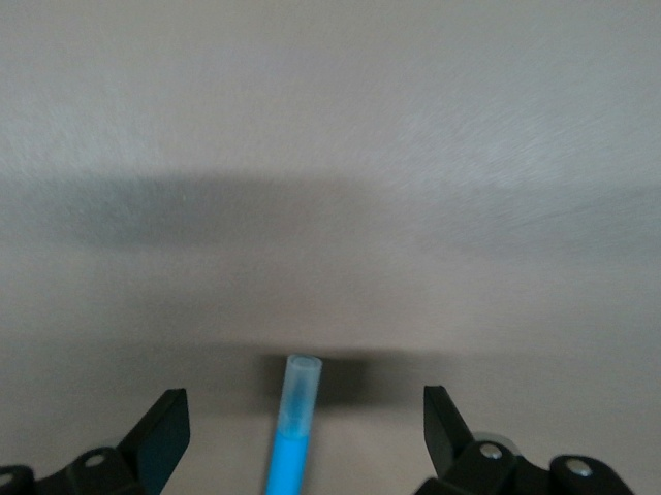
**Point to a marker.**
x=289, y=438

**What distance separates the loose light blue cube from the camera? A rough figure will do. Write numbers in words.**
Not in view

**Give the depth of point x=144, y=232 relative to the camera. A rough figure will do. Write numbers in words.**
Seventeen centimetres

